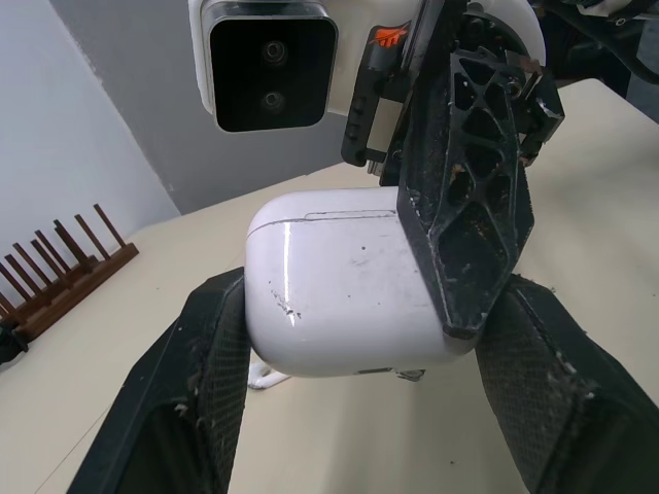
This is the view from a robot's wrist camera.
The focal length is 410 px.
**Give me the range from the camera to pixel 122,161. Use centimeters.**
Estimated at 83.7 centimeters.

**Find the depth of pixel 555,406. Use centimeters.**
Pixel 555,406 sits about 6.2 centimeters away.

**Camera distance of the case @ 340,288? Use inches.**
Looks like 3.2 inches.

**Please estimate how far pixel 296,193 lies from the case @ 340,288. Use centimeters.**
It's about 2.9 centimeters.

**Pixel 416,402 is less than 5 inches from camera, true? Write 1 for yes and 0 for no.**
0

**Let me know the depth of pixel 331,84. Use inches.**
The depth is 5.7 inches.

